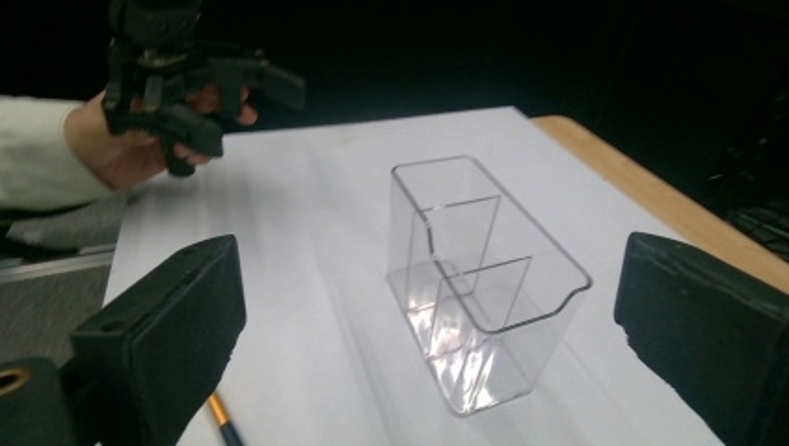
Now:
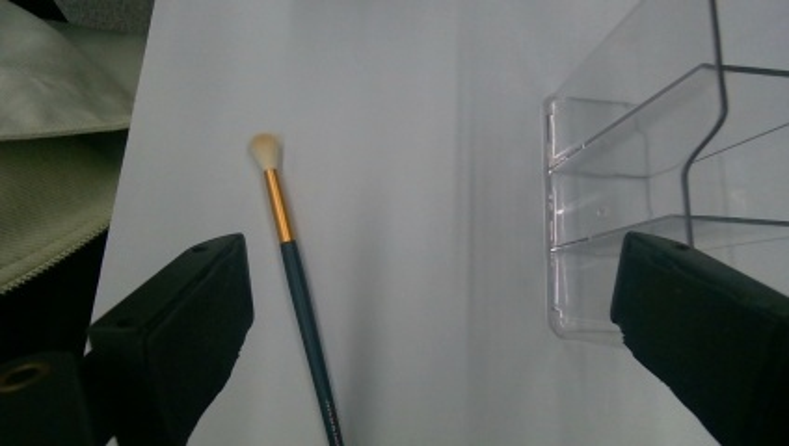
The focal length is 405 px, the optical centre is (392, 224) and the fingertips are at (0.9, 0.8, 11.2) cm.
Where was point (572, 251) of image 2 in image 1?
[444, 355]
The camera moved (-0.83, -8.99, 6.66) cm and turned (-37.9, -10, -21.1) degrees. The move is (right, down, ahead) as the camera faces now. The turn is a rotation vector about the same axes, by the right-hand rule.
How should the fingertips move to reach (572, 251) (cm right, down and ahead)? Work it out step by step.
In image 1: (444, 355)
Lens distortion: small
With the camera's turn undone = (444, 355) rotated by (37.9, 10, 21.1) degrees = (517, 107)
Shift in y = 107 - 251 = -144 px
Pixels from centre = 107 - 224 = -117 px
Depth = (focal length * move down - pixels from centre * move ahead) / shift = (405 * (-8.99) - (-117) * 6.66) / (-144) = (-3640.95 - (-779.22)) / (-144) = -2861.73 / (-144) = 19.9 cm
Right of the camera = (x - centre x) * depth / focal length = (572 - 392) * 19.9 / 405 = 8.8 cm
Down from the camera = (y - centre y) * depth / focal length = (251 - 224) * 19.9 / 405 = 1.3 cm
From the fingertips = (right, down, depth) - fingertips = (8.8, 1.3, 19.9) - (0.9, 0.8, 11.2) = (7.9, 0.5, 8.7) cm
Between the fingers? no
